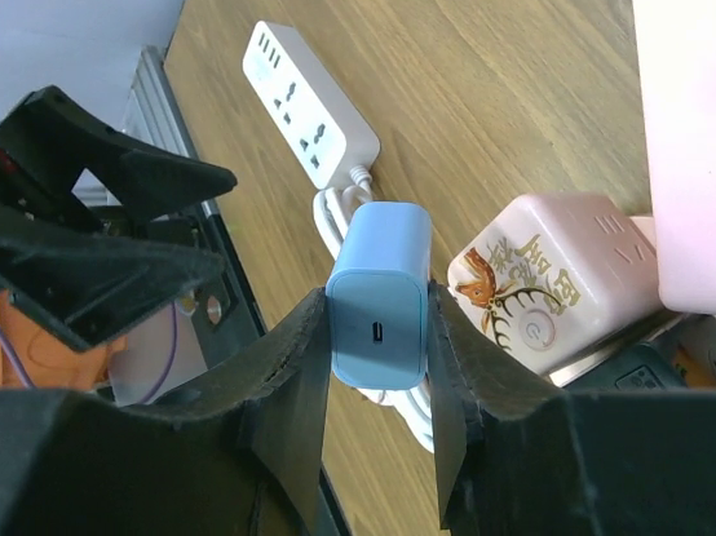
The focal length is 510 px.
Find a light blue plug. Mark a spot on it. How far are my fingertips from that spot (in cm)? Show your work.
Where the fingertips would meet: at (381, 295), depth: about 14.9 cm
Light blue plug: at (378, 283), depth: about 13.2 cm
Forward = object depth - fingertip depth = 13.2 - 14.9 = -1.7 cm
Right of the fingertips: about 0.0 cm
Down from the fingertips: about -0.5 cm
Straight-line distance = sqrt(forward^2 + right^2 + down^2) = sqrt((-1.7)^2 + 0.0^2 + (-0.5)^2) = 1.8 cm
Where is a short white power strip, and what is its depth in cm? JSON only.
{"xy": [328, 136], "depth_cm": 35.3}
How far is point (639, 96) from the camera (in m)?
0.234
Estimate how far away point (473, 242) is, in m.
0.202
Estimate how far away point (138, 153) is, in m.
0.313
